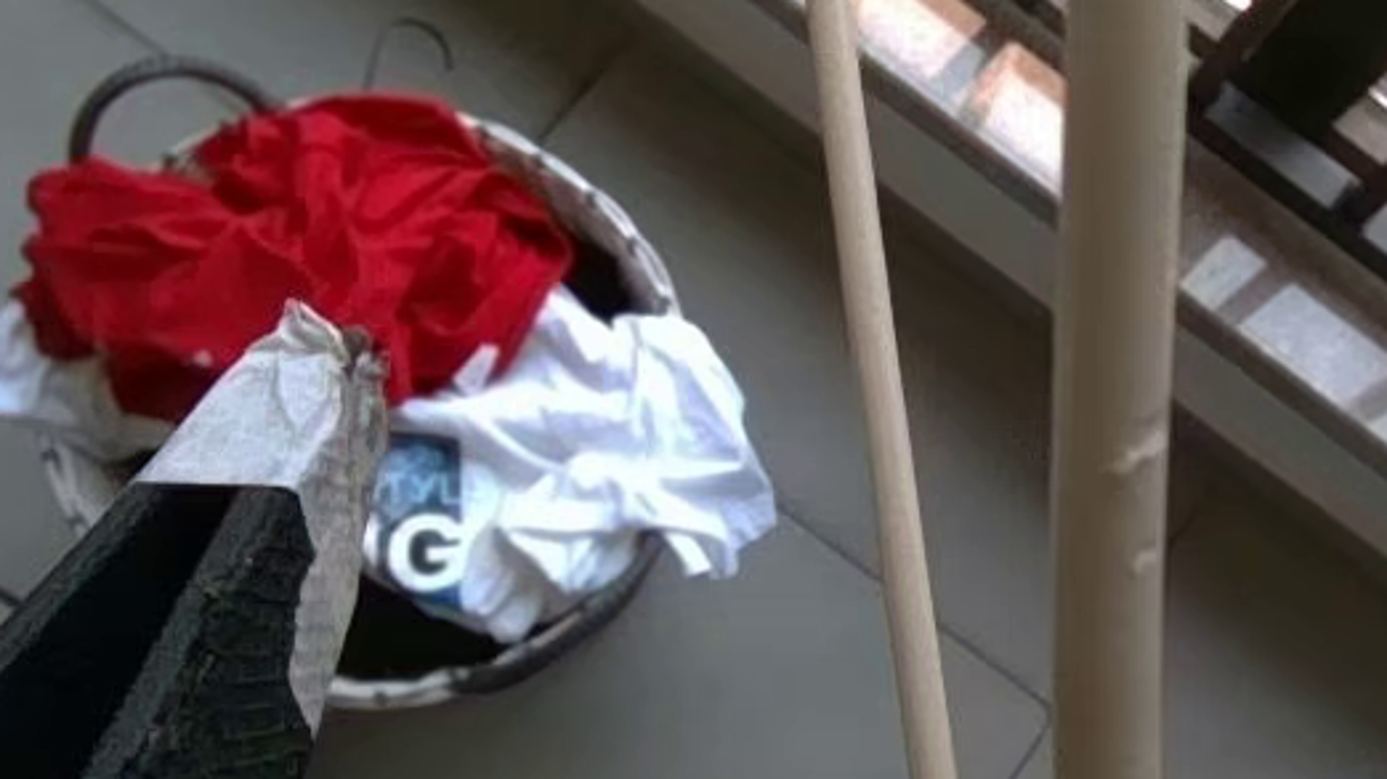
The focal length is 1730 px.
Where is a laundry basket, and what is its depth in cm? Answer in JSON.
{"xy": [625, 243], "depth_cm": 103.1}
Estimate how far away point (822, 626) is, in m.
1.324
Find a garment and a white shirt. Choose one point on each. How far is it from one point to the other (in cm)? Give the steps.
Garment: at (290, 232), depth ≈ 92.5 cm
White shirt: at (580, 461), depth ≈ 97.8 cm
Gap in the image plane ≈ 19.2 cm
Depth gap = 97.8 - 92.5 = 5.3 cm
Distance = √(gap in the image plane² + depth gap²) = √(19.2² + 5.3²) = 19.9 cm
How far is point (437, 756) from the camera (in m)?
1.301
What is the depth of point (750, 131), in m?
1.408
